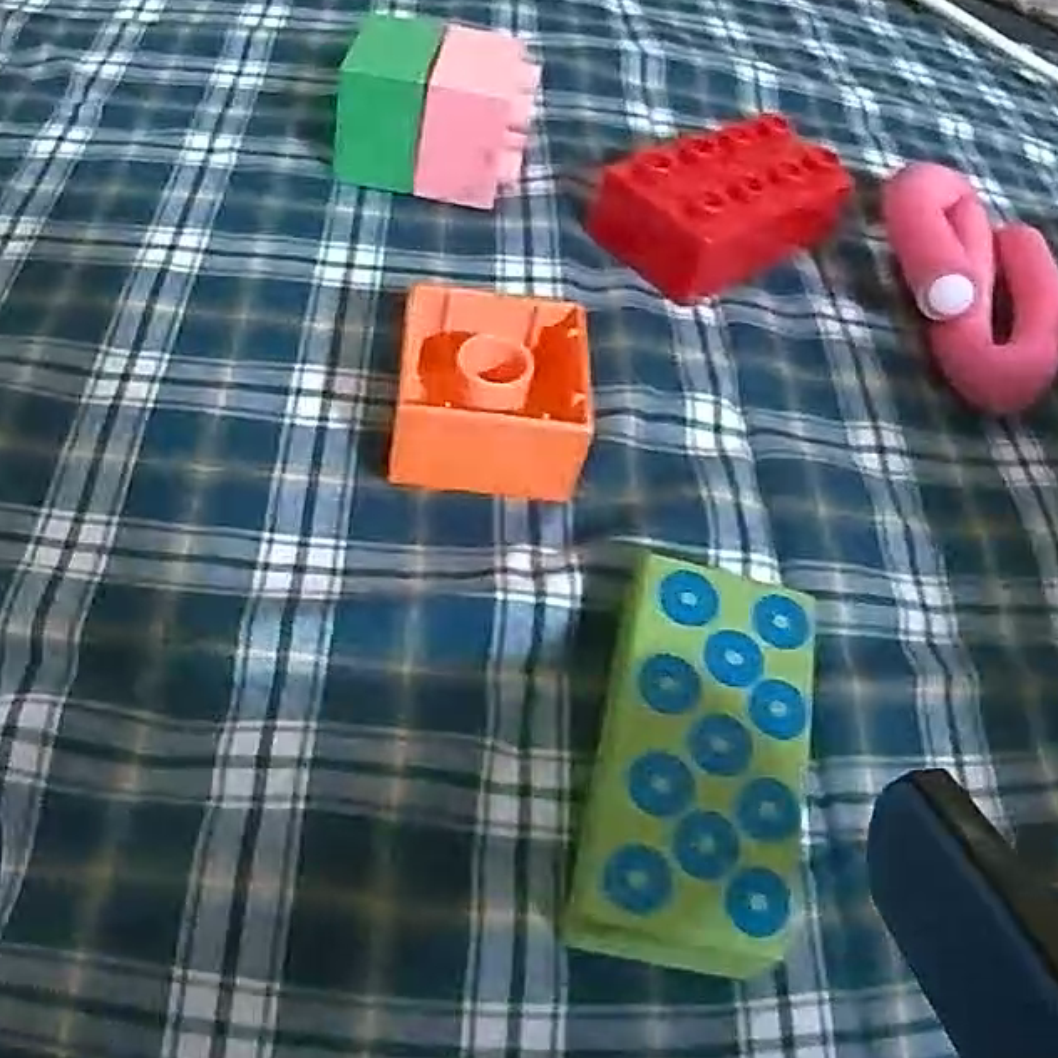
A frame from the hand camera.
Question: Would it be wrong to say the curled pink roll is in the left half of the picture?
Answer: Yes

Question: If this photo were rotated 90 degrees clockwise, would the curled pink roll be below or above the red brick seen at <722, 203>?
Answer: Below

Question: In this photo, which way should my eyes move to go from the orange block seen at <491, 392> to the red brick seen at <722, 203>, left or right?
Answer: Right

